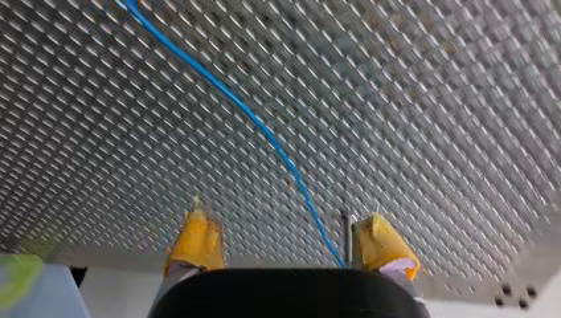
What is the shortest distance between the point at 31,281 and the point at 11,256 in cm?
4.9

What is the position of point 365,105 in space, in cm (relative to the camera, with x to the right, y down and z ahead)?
(7.3, -5.7, 34.8)

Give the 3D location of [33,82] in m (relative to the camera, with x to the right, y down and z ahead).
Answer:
(-0.232, -0.081, 0.373)

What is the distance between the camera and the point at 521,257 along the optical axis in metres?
0.465

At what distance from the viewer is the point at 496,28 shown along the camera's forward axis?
291 millimetres

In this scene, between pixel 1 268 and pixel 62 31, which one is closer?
pixel 62 31

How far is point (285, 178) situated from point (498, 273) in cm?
29.6

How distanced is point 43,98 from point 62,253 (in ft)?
0.935

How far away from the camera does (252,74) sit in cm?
34.1

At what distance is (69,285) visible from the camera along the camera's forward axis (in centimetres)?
66.7

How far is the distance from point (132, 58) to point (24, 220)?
328 mm

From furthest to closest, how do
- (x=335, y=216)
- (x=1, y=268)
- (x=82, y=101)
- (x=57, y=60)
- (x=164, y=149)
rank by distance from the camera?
(x=1, y=268) > (x=335, y=216) > (x=164, y=149) > (x=82, y=101) > (x=57, y=60)

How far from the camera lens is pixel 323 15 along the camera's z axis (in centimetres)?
29.9

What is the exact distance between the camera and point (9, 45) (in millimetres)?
350

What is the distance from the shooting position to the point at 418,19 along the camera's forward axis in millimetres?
293

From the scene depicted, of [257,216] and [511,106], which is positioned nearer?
[511,106]

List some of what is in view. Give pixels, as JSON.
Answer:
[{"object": "blue cable", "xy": [265, 133]}]

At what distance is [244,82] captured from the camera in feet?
1.140
